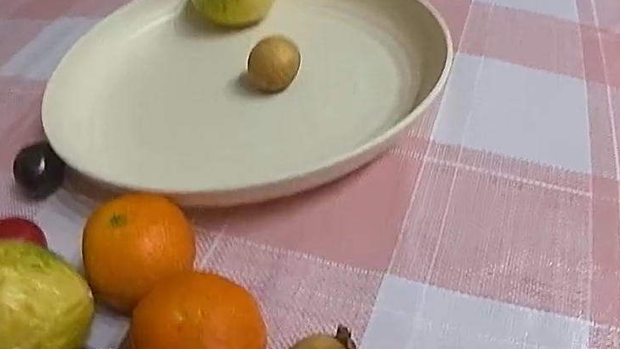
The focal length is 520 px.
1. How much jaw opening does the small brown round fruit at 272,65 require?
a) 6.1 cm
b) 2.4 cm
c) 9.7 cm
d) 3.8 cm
b
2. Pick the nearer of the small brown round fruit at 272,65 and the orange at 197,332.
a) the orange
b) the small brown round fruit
a
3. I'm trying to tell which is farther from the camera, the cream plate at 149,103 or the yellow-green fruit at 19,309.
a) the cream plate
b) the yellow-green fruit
a
